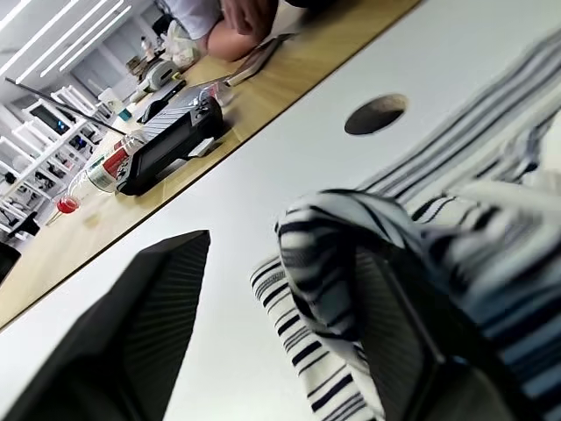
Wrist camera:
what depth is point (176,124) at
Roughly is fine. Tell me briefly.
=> The depth of point (176,124) is 46 centimeters.
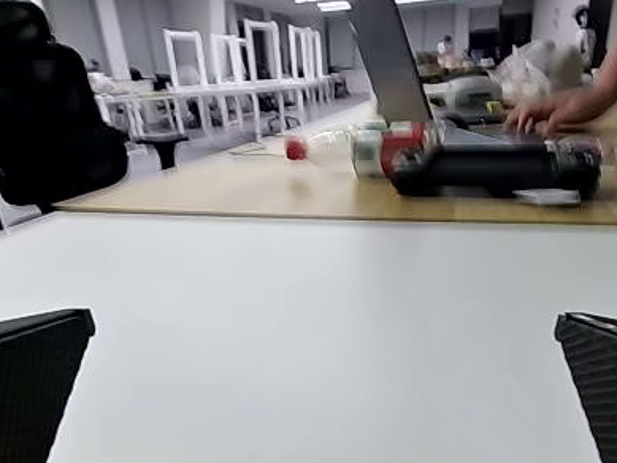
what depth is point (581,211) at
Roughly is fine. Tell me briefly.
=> The depth of point (581,211) is 43 centimeters.
